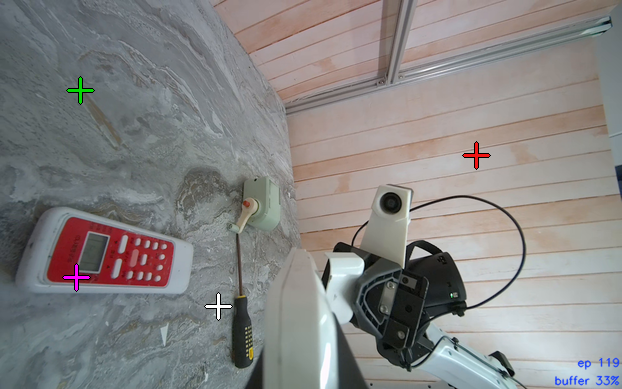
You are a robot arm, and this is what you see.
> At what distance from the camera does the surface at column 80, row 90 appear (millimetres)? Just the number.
186
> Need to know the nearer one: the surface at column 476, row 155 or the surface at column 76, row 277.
surface at column 76, row 277
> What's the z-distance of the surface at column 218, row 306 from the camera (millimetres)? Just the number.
316
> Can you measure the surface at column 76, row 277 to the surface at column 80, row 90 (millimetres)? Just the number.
146
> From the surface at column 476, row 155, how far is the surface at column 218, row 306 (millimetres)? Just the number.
832
